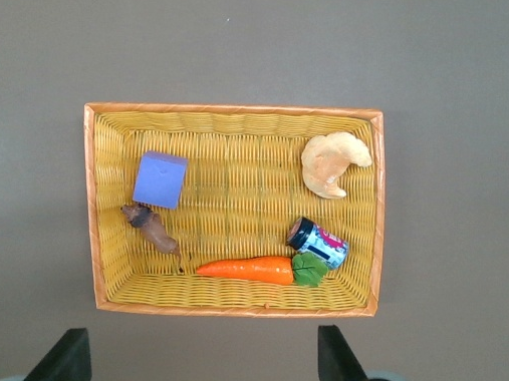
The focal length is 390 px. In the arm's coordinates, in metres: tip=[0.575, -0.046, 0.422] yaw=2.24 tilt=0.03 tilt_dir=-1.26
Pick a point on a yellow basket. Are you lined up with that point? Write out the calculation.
Yellow basket: pixel (243, 197)
Going straight down, the gripper lands at: (229, 201)
Gap right in the picture ≈ 0.021 m
Gap up in the picture ≈ 0.007 m
Picture right, in the arm's axes = (cos(yaw), sin(yaw)) = (cos(2.24), sin(2.24)) = (-0.620, 0.784)
Picture up, in the arm's axes = (-sin(yaw), cos(yaw)) = (-0.784, -0.620)
Move = gap right × picture right + gap up × picture up = 0.021 × (-0.620, 0.784) + 0.007 × (-0.784, -0.620) = (-0.019, 0.012) m
Target = tip + move = (0.575, -0.046) + (-0.019, 0.012) = (0.556, -0.034) m
Distance to move = √((-0.019)² + 0.012²) = 0.022 m
Lined up (within 0.02 m)? 0.022 ≥ 0.02, so no
